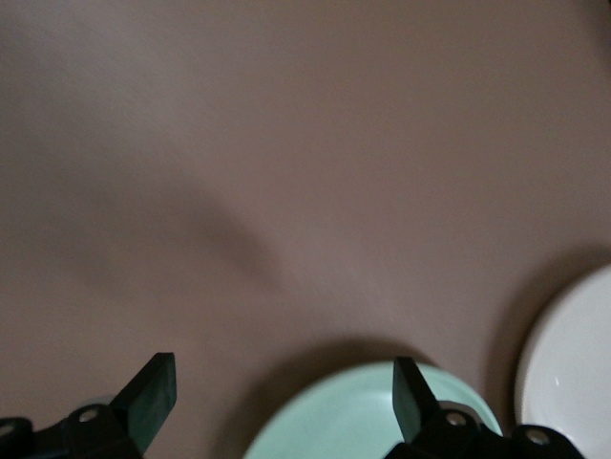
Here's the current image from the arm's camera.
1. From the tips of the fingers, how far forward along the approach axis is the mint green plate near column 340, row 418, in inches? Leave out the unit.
2.9
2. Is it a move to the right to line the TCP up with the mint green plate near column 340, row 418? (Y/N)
Y
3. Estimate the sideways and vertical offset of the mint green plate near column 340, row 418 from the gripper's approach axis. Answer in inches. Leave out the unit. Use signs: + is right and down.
1.2, 2.6
